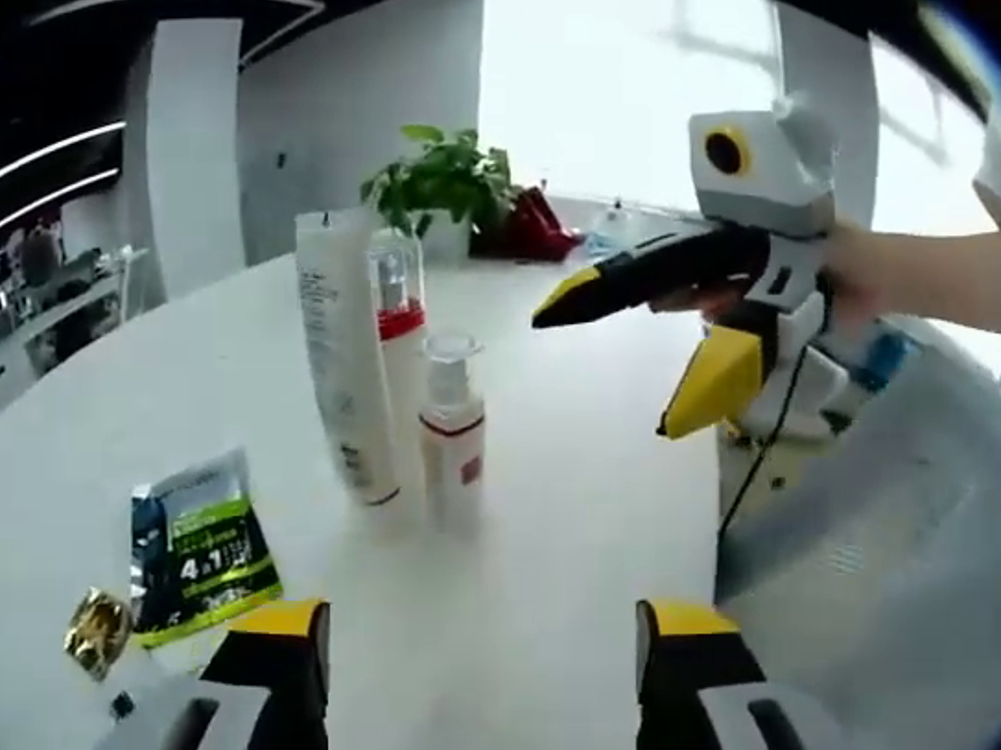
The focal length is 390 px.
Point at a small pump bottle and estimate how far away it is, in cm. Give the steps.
Location: (452, 410)
Endpoints: (423, 433), (483, 433)
Size in pixels = 483 - 423 = 60 px
Physical size ≈ 3.2 cm
Distance = focal length · physical size / size in pixels = 390 · 3.2 / 60 = 20.8 cm
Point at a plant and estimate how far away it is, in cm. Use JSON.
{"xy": [461, 179], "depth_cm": 74.2}
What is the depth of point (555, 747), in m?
0.136
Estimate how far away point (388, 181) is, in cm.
79.7
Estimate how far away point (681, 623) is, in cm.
8.7
